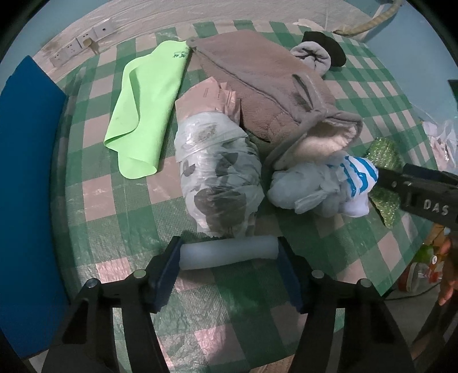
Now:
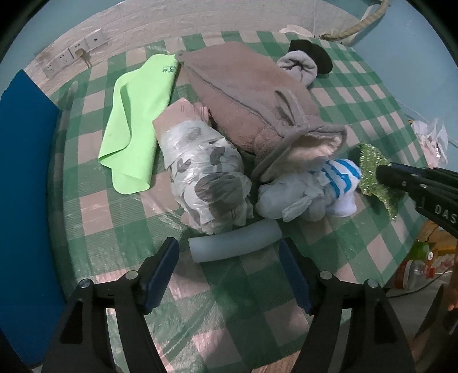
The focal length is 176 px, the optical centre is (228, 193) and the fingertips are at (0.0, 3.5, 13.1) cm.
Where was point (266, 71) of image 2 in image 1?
[281, 58]
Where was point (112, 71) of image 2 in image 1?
[121, 56]
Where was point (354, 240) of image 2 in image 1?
[365, 235]
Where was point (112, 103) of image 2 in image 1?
[120, 87]
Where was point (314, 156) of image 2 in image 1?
[328, 147]
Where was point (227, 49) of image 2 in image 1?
[240, 36]
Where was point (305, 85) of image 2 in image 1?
[319, 74]
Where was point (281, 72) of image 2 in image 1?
[296, 60]
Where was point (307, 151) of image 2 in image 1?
[321, 141]
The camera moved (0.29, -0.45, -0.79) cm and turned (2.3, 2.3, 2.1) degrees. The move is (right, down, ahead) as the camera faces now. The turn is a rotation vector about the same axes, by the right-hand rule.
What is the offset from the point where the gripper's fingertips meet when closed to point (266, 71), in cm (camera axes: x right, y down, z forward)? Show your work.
Match in image 1: (281, 58)
Lens distortion: too large to triangulate
Estimated depth ≈ 14.7 cm
Right of the camera ≈ 3.9 cm
Down from the camera ≈ -12.6 cm
Offset = (right, down, depth) − fingertips = (3.9, -12.6, 14.7) − (0.0, 3.5, 13.1) = (3.9, -16.1, 1.6) cm
Between the fingers? no
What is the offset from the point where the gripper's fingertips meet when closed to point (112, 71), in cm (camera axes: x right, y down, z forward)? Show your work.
Match in image 1: (121, 56)
Lens distortion: too large to triangulate
Estimated depth ≈ 15.9 cm
Right of the camera ≈ -16.0 cm
Down from the camera ≈ -16.9 cm
Offset = (right, down, depth) − fingertips = (-16.0, -16.9, 15.9) − (0.0, 3.5, 13.1) = (-16.0, -20.4, 2.8) cm
Between the fingers? no
